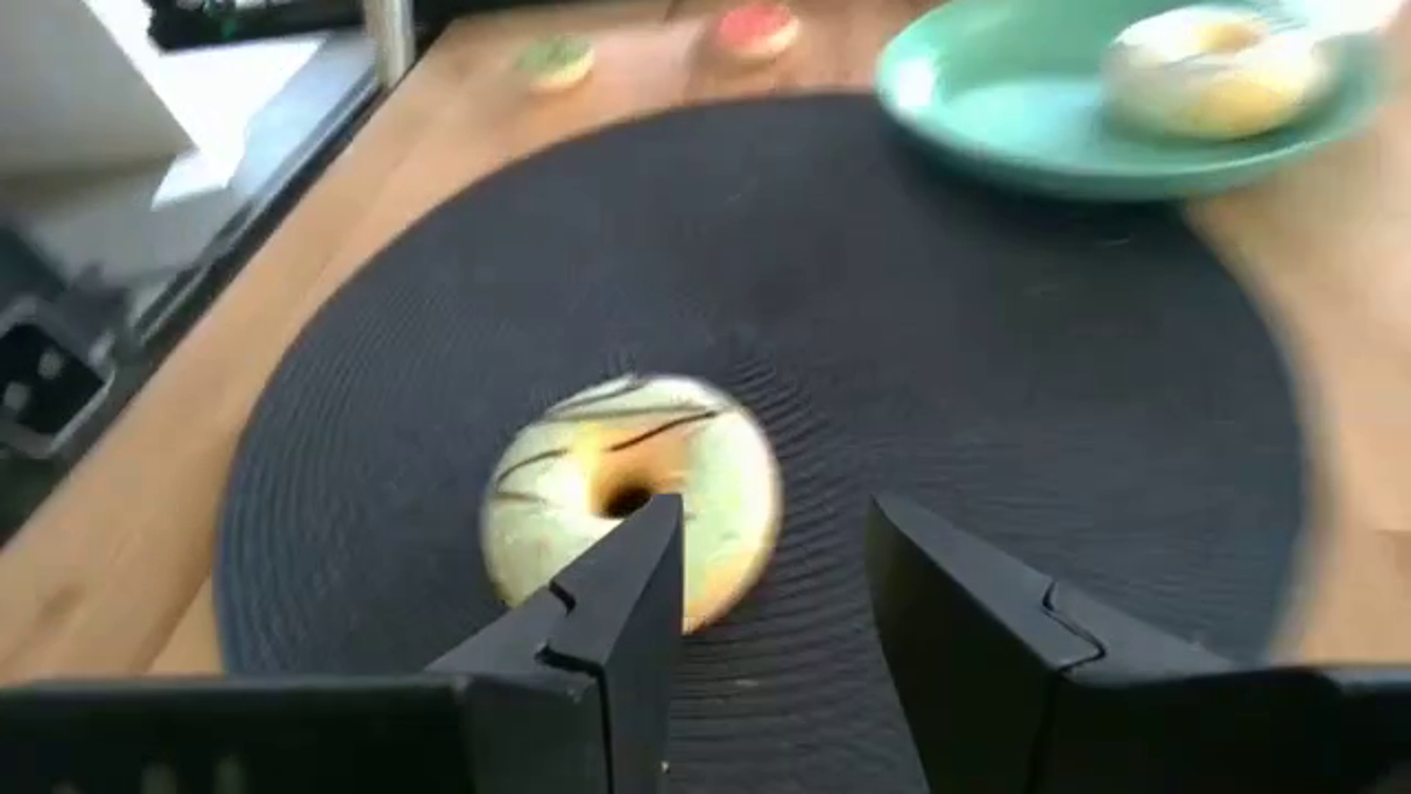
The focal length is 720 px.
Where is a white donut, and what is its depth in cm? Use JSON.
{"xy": [644, 437], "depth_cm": 20.0}
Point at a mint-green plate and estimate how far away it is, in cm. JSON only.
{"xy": [986, 73], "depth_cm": 37.1}
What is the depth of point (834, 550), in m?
0.205
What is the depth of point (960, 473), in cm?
21.7
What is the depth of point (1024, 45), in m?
0.376
